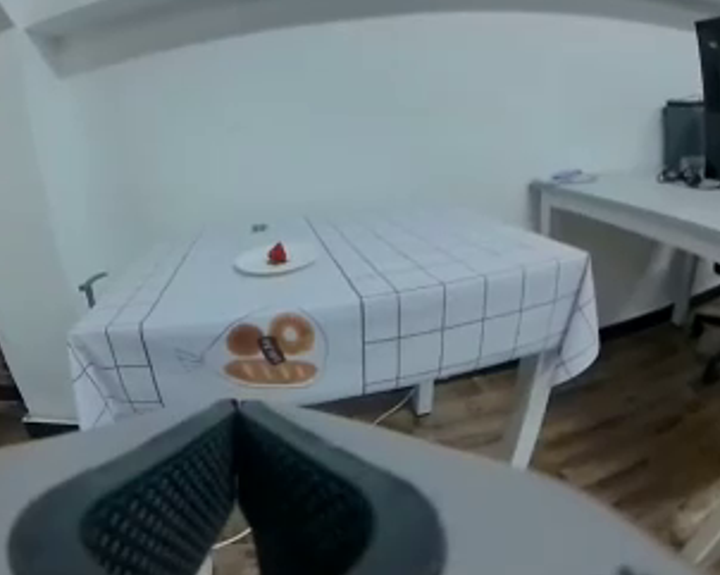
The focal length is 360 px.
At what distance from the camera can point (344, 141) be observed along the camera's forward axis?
103.1cm

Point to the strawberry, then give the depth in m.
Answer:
(277,254), 0.623 m

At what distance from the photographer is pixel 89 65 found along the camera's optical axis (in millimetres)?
758

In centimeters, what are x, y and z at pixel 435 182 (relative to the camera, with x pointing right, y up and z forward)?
(24.5, 32.0, 113.9)

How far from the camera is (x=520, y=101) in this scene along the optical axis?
3.596 feet

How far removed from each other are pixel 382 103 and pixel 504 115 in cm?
40.8

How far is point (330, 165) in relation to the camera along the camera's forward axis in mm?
1049

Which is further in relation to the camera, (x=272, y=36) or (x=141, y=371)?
(x=272, y=36)

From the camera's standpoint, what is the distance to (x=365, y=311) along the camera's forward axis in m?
0.491

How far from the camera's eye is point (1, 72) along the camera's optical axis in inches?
22.09

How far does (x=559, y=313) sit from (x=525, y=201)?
2.492ft

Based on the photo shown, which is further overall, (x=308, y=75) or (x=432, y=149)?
(x=432, y=149)

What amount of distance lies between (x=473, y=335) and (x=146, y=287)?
52.7cm

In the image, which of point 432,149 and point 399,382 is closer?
point 399,382

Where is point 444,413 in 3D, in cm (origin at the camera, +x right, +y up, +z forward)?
(30.9, -44.7, 133.4)

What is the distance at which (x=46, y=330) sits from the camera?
90.2 centimetres

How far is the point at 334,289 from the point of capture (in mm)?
519

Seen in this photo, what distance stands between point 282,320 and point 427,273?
0.227 metres
